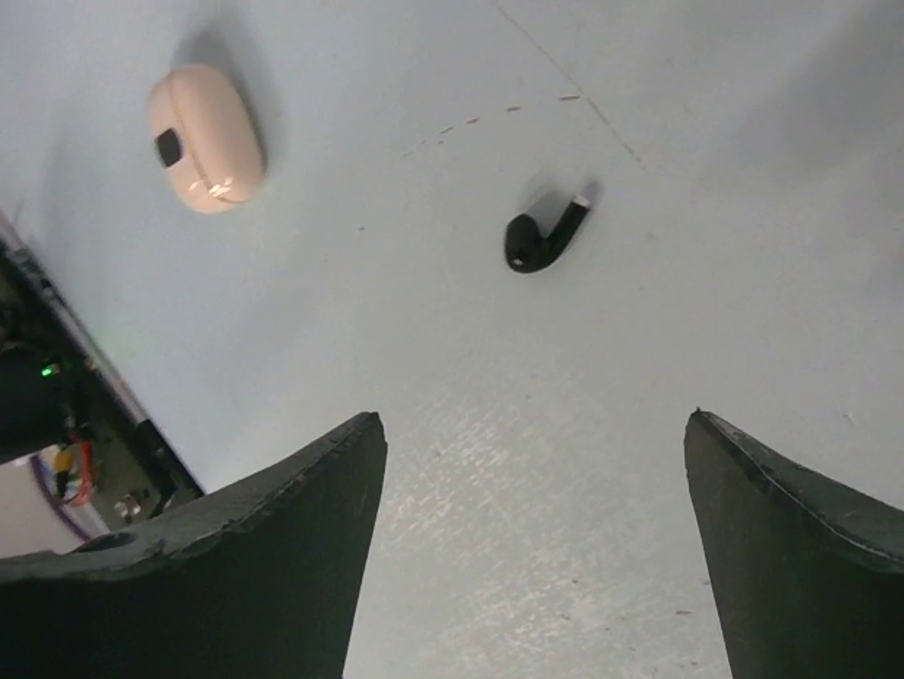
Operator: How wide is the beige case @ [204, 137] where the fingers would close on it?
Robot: Best guess: 3.9 cm.
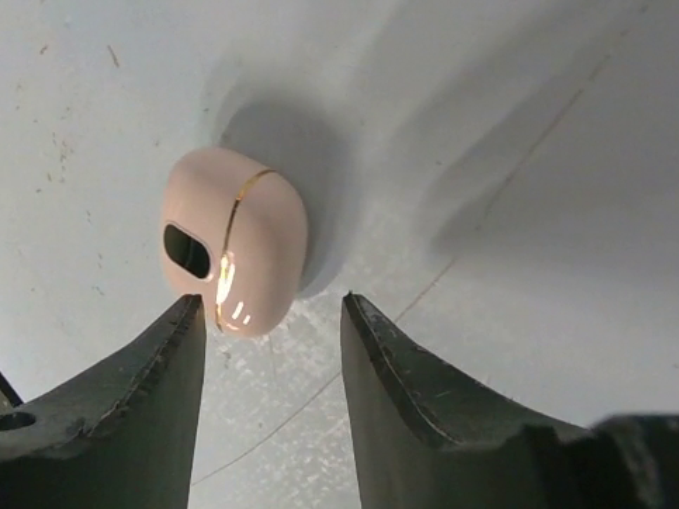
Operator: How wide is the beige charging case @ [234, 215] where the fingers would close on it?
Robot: Best guess: 4.1 cm.
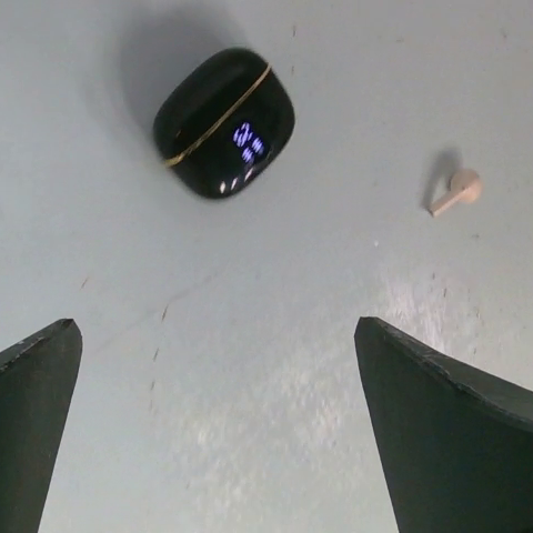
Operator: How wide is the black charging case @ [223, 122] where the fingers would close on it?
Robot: Best guess: 5.0 cm.
